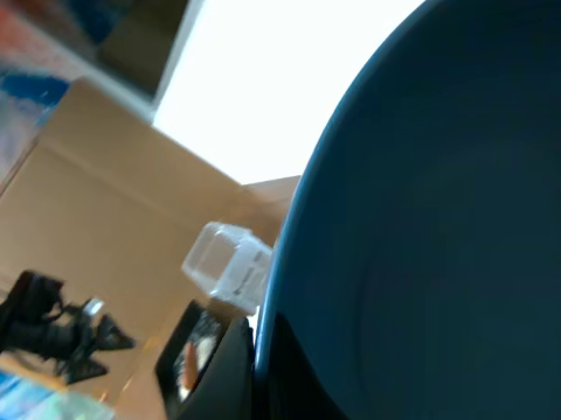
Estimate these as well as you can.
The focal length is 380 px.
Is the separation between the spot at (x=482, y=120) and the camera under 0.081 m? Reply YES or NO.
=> NO.
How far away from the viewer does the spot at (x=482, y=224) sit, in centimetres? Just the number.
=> 14.5
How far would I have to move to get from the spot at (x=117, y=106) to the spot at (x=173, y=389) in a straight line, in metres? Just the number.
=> 0.839
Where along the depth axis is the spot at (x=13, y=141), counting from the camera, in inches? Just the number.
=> 40.9
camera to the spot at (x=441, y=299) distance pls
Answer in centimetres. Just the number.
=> 13.8
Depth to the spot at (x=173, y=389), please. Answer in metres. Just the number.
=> 0.787
